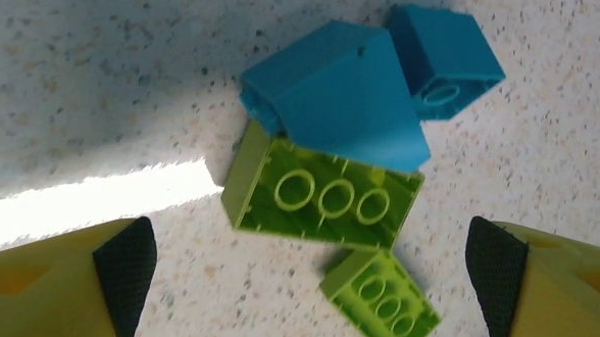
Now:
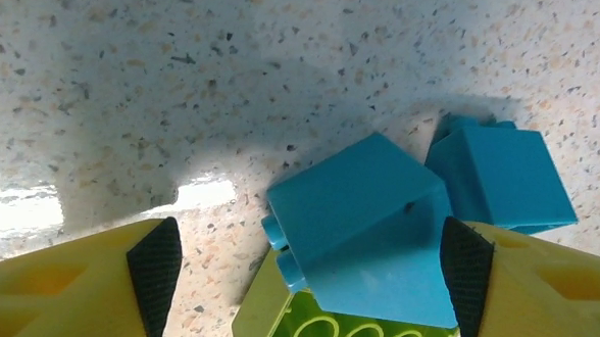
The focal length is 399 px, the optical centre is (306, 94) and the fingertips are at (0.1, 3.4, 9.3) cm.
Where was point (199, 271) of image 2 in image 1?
[188, 150]
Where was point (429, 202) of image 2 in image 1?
[378, 48]
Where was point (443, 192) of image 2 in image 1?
[390, 41]
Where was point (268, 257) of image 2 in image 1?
[248, 130]
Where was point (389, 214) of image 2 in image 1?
[345, 56]
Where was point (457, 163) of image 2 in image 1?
[404, 38]
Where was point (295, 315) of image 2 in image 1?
[274, 166]
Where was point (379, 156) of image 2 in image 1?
[335, 30]
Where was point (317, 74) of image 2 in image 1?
out of view
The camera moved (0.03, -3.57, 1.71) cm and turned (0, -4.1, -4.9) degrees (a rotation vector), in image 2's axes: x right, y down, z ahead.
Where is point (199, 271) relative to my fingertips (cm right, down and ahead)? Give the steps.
Match in image 1: (188, 150)
Lens distortion: small
Corrected for the turn = (188, 150) rotated by (0, 4.1, 4.9) degrees = (214, 140)
Disparity in y = 140 - 271 = -131 px
Pixels from centre = 140 - 94 = 46 px
Depth = (focal length · move down - pixels from centre · move ahead) / disparity = (399 · (-3.57) - 46 · 1.71) / (-131) = (-1424.43 - 78.66) / (-131) = -1503.09 / (-131) = 11.5 cm
Right of the camera = (x - centre x) · depth / focal length = (199 - 306) · 11.5 / 399 = -3.1 cm
Down from the camera = (y - centre y) · depth / focal length = (271 - 94) · 11.5 / 399 = 5.1 cm
From the fingertips = (right, down, depth) - fingertips = (-3.1, 5.1, 11.5) - (0.1, 3.4, 9.3) = (-3.2, 1.7, 2.2) cm
Between the fingers? no
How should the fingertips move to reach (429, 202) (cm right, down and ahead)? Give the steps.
Match in image 1: (378, 48)
Lens distortion: small
Corrected for the turn = (378, 48) rotated by (0, 4.1, 4.9) degrees = (412, 55)
Disparity in y = 55 - 202 = -147 px
Pixels from centre = 55 - 94 = -39 px
Depth = (focal length · move down - pixels from centre · move ahead) / disparity = (399 · (-3.57) - (-39) · 1.71) / (-147) = (-1424.43 - (-66.69)) / (-147) = -1357.74 / (-147) = 9.2 cm
Right of the camera = (x - centre x) · depth / focal length = (429 - 306) · 9.2 / 399 = 2.8 cm
Down from the camera = (y - centre y) · depth / focal length = (202 - 94) · 9.2 / 399 = 2.5 cm
From the fingertips = (right, down, depth) - fingertips = (2.8, 2.5, 9.2) - (0.1, 3.4, 9.3) = (2.7, -0.9, -0.1) cm
Between the fingers? maybe
